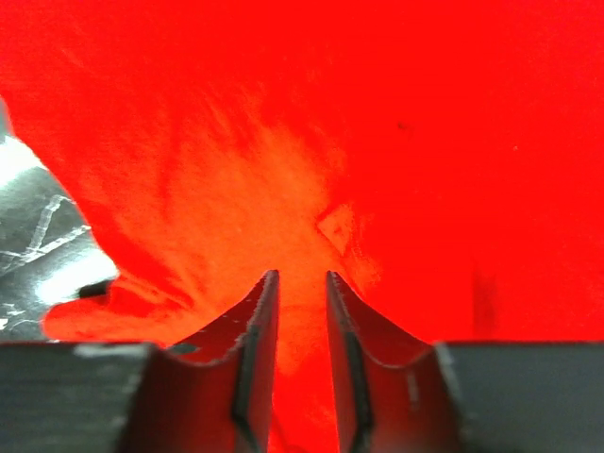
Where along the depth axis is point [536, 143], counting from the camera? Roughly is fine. 7 in.
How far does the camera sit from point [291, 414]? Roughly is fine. 11 in.
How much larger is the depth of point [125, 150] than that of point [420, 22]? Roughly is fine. 2 in.
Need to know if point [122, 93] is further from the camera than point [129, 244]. No.
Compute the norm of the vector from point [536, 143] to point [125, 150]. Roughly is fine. 9 in.
